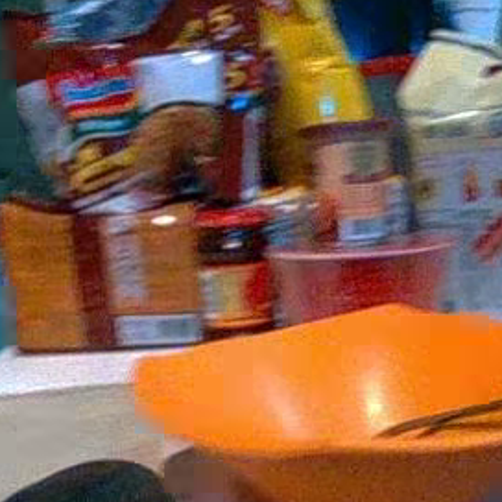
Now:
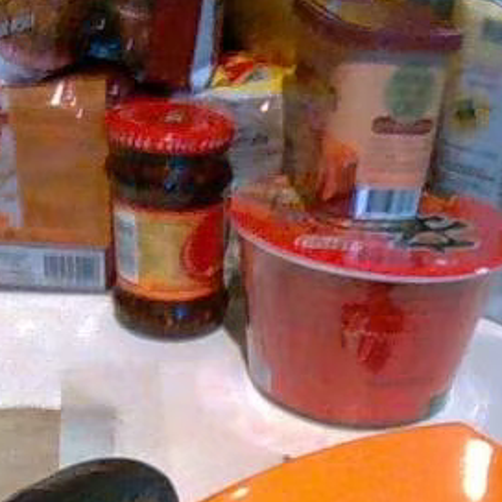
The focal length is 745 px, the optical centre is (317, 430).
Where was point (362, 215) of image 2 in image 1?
[346, 237]
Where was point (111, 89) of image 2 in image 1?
[196, 206]
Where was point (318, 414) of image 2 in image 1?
hidden
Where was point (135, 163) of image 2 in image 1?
[208, 238]
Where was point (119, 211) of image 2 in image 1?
[201, 273]
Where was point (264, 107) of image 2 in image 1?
[291, 207]
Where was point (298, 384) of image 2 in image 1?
hidden
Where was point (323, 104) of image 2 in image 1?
[315, 175]
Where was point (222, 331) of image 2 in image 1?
hidden
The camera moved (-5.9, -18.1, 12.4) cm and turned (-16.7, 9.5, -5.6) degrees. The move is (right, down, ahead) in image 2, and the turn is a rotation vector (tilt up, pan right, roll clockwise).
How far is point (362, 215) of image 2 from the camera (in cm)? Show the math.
Same point in image 1: (346, 237)
Lens distortion: small
With the camera's turn undone = (346, 237) rotated by (16.7, -9.5, 5.6) degrees = (250, -26)
Disparity in y = -26 − 215 = -241 px
Pixels from centre = -26 − 430 = -456 px
Depth = (focal length × move down − pixels from centre × move ahead) / disparity = (745 × (-18.1) − (-456) × 12.4) / (-241) = (-13484.5 − (-5654.4)) / (-241) = -7830.1 / (-241) = 32.5 cm
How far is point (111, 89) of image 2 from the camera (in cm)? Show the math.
Same point in image 1: (196, 206)
Lens distortion: small
With the camera's turn undone = (196, 206) rotated by (16.7, -9.5, 5.6) degrees = (74, -100)
Disparity in y = -100 − 89 = -189 px
Pixels from centre = -100 − 430 = -530 px
Depth = (focal length × move down − pixels from centre × move ahead) / disparity = (745 × (-18.1) − (-530) × 12.4) / (-189) = (-13484.5 − (-6572)) / (-189) = -6912.5 / (-189) = 36.6 cm
